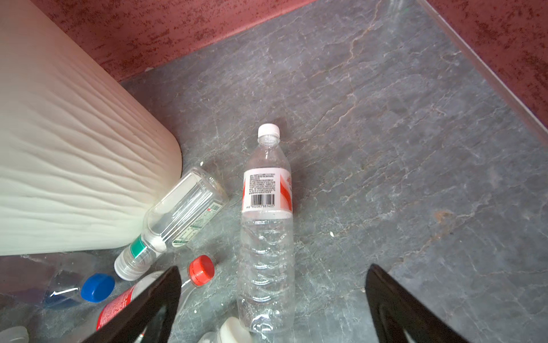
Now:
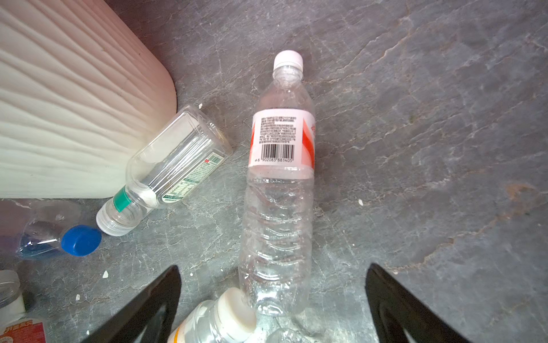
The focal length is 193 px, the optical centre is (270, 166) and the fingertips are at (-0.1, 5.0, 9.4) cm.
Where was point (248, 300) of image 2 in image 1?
[245, 325]
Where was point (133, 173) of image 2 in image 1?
[148, 223]
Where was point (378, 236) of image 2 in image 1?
[347, 261]
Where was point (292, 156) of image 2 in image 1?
[273, 202]
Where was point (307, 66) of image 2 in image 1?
[284, 130]
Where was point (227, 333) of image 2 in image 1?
out of view
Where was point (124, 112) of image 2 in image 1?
[145, 176]
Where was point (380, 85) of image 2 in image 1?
[338, 142]
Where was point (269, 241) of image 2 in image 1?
[261, 272]
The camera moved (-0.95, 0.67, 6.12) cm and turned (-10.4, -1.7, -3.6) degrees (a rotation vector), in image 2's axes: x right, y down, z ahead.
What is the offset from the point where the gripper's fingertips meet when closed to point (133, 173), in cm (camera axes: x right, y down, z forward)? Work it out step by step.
In image 1: (148, 223)
Lens distortion: small
Corrected for the turn = (148, 223) rotated by (10.4, 1.7, 3.6) degrees = (157, 179)
Shift in x = 157 − 133 = 24 px
Pixels from centre = 157 − 270 = -113 px
Depth = (focal length × move right − pixels from centre × move ahead) / shift = (193 × (-0.95) − (-113) × 6.12) / 24 = (-183.35 − (-691.56)) / 24 = 508.21 / 24 = 21.2 cm
Right of the camera = (x − centre x) × depth / focal length = (133 − 270) × 21.2 / 193 = -15.0 cm
Down from the camera = (y − centre y) × depth / focal length = (173 − 166) × 21.2 / 193 = 0.8 cm
From the fingertips = (right, down, depth) − fingertips = (-15.0, 0.8, 21.2) − (-0.1, 5.0, 9.4) = (-14.9, -4.2, 11.8) cm
Would the fingertips close on that exact spot? no
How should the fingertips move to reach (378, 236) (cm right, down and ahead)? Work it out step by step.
In image 1: (347, 261)
Lens distortion: small
Corrected for the turn = (347, 261) rotated by (10.4, 1.7, 3.6) degrees = (343, 226)
Shift in x = 343 − 378 = -35 px
Pixels from centre = 343 − 270 = 73 px
Depth = (focal length × move right − pixels from centre × move ahead) / shift = (193 × (-0.95) − 73 × 6.12) / (-35) = (-183.35 − 446.76) / (-35) = -630.11 / (-35) = 18.0 cm
Right of the camera ≈ 10.1 cm
Down from the camera ≈ 6.2 cm
From the fingertips = (right, down, depth) − fingertips = (10.1, 6.2, 18.0) − (-0.1, 5.0, 9.4) = (10.2, 1.2, 8.6) cm
Would the fingertips close on that exact spot? no
